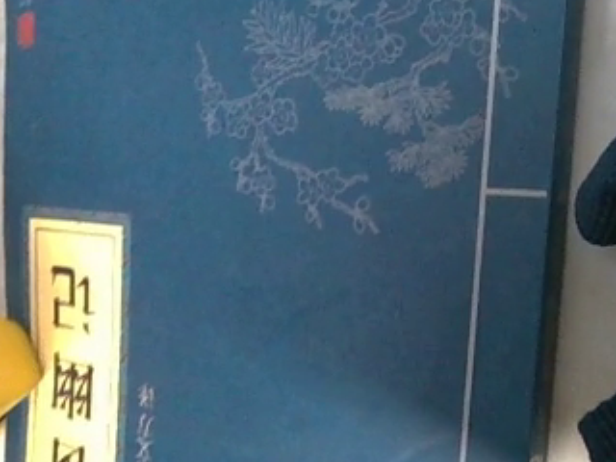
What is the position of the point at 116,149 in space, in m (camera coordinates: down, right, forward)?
(-0.017, -0.041, 0.166)

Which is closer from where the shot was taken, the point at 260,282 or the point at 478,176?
the point at 478,176

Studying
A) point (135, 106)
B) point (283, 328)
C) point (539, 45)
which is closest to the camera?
point (539, 45)

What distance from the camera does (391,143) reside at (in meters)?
0.13

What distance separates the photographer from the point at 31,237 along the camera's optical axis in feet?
0.59

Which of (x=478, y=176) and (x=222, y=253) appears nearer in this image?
(x=478, y=176)

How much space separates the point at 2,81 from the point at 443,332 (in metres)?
0.14

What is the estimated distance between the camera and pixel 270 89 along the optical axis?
14.2cm

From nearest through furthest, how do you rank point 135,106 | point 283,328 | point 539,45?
1. point 539,45
2. point 283,328
3. point 135,106

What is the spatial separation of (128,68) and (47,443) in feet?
0.28

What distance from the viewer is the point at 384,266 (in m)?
0.13

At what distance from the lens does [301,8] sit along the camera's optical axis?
0.450ft

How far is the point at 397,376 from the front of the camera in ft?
0.41

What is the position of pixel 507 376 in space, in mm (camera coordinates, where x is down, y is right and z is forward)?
(22, 31, 113)

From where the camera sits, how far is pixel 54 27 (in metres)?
0.18

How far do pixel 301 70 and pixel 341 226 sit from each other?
0.03 metres

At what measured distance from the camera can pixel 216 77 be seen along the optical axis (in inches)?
5.87

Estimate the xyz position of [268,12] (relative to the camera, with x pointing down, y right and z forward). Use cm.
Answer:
(-4.0, -0.7, 14.2)

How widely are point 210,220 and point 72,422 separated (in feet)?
0.20

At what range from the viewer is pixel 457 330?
119 mm

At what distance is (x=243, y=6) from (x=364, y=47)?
0.094ft

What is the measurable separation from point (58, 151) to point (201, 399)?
67 millimetres

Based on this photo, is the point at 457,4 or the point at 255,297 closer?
the point at 457,4
